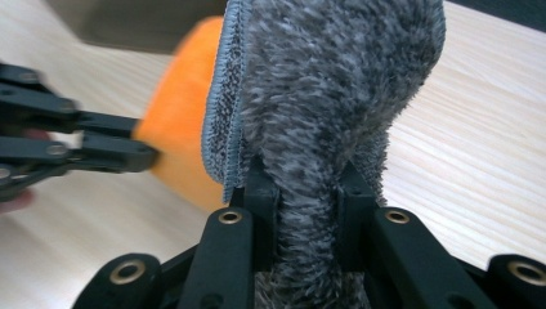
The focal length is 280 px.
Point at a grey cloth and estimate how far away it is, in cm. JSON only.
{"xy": [338, 57], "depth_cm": 7.0}
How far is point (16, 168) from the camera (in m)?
0.124
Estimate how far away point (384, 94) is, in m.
0.075
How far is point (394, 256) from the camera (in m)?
0.057
